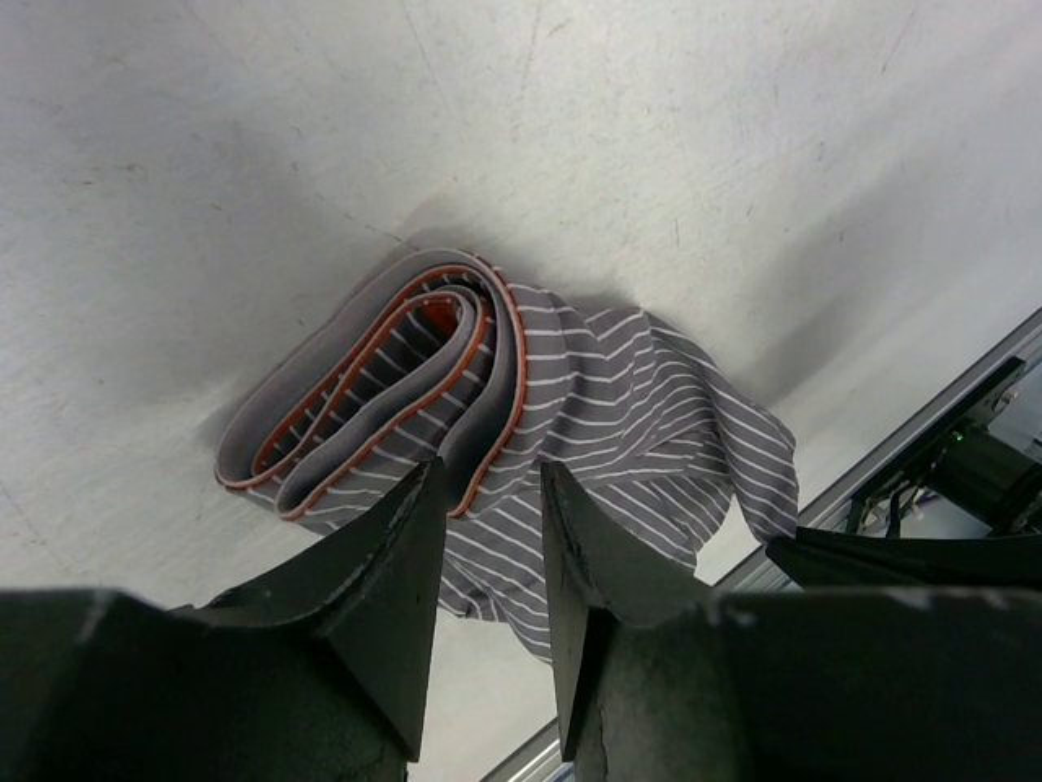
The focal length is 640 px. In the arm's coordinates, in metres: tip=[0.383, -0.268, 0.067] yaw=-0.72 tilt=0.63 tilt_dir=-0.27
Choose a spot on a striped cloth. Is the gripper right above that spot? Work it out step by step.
Striped cloth: at (446, 359)
Spot straight below the gripper: (472, 445)
Offset right in the image ≈ -0.002 m
Offset up in the image ≈ 0.021 m
Image right, in the arm's axes = (cos(yaw), sin(yaw)) = (cos(-0.72), sin(-0.72)) = (0.752, -0.659)
Image up, in the arm's axes = (-sin(yaw), cos(yaw)) = (0.659, 0.752)
Move = offset right × image right + offset up × image up = -0.002 × (0.752, -0.659) + 0.021 × (0.659, 0.752) = (0.012, 0.017) m
Goal = tip + move = (0.383, -0.268) + (0.012, 0.017) = (0.395, -0.251) m
Distance to move = √(0.012² + 0.017²) = 0.021 m
Lined up (within 0.02 m)? 0.021 ≥ 0.02, so no
